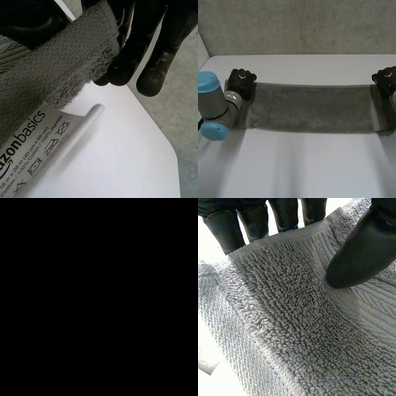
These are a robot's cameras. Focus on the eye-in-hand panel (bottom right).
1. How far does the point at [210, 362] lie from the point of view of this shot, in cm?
Looks like 54.7cm.
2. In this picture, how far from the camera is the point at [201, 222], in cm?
48.2cm or so.
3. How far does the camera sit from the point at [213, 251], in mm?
Close to 500mm.
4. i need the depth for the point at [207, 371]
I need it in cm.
54.0cm, roughly.
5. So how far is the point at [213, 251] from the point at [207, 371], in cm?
Around 38.2cm.
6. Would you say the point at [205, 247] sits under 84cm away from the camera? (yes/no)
yes
